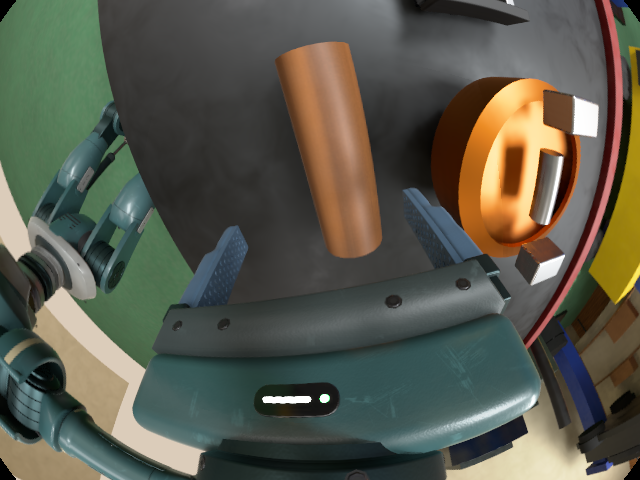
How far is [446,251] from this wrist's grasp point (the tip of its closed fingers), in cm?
8.6

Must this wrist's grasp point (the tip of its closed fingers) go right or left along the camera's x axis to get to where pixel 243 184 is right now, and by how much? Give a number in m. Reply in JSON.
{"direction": "left", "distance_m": 0.077}

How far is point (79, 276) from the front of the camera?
324 millimetres

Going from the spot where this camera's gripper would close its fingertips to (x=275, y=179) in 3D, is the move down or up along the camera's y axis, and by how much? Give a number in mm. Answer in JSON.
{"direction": "up", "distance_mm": 46}

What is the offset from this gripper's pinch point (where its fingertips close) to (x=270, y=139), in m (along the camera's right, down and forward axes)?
(-0.045, -0.079, 0.045)

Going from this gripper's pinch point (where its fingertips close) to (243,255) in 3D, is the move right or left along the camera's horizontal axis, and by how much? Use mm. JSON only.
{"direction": "left", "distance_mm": 52}

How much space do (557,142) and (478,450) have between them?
2.552 metres

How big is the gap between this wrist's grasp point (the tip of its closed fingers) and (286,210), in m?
0.095

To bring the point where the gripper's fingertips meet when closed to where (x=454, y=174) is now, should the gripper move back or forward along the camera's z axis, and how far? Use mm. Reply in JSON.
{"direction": "back", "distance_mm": 22}

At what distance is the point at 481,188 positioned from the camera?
0.442 feet

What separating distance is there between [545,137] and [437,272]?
0.559ft

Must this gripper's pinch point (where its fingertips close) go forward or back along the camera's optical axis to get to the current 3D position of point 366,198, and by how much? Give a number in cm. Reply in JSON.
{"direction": "forward", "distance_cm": 2.4}

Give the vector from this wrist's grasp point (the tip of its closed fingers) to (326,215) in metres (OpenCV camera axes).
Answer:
(0.005, -0.006, 0.035)

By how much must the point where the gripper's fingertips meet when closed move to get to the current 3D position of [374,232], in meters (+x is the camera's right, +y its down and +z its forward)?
(0.047, 0.007, 0.045)

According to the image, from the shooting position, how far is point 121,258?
442 millimetres

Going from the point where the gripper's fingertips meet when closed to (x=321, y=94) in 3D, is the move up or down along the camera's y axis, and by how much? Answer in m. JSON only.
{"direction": "up", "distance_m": 0.080}

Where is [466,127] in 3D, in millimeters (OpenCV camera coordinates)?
(91, -70, 113)

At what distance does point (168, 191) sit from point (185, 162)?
0.146ft

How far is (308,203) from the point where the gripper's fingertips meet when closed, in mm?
87

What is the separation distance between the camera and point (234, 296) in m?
0.315
